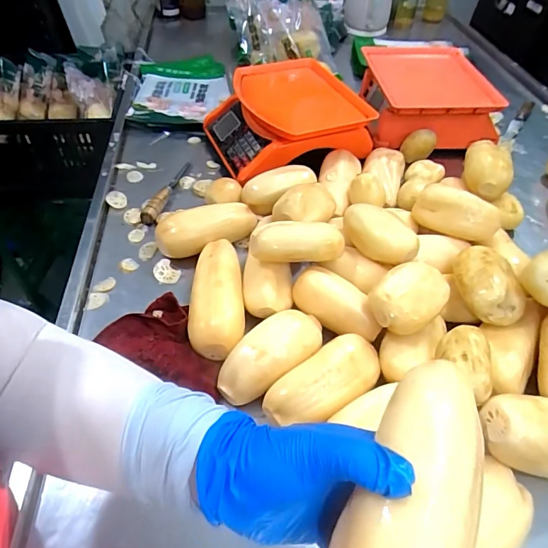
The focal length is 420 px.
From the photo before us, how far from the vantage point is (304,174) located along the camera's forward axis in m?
0.763

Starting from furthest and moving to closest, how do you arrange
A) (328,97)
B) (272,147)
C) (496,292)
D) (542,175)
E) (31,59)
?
1. (31,59)
2. (328,97)
3. (542,175)
4. (272,147)
5. (496,292)

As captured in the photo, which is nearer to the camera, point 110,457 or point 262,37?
point 110,457

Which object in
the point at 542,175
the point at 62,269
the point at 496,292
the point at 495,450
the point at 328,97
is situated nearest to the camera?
the point at 495,450

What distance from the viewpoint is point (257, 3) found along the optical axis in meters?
1.098

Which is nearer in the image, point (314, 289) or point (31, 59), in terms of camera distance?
point (314, 289)

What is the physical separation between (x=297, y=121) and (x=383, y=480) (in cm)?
110.1

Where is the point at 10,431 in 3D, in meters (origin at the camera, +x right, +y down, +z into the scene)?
(-0.181, 0.108, 0.292)

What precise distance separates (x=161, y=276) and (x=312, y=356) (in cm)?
28.8

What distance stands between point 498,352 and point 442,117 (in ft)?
1.789

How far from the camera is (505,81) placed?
4.090 ft

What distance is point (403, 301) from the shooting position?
20.47 inches

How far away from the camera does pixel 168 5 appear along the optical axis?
1.420m

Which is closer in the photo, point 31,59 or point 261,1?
point 261,1

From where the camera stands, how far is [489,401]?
453 millimetres

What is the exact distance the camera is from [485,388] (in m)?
0.451

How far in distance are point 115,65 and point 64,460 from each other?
1116mm

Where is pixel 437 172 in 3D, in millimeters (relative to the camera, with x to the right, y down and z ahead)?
(324, -202, 833)

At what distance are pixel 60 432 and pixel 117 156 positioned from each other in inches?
27.51

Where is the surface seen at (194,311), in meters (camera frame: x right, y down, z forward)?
(-0.106, 0.050, 0.564)

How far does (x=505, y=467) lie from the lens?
1.467 feet

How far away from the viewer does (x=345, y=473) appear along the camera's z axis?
0.706 feet

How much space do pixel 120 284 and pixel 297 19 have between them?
0.797 m
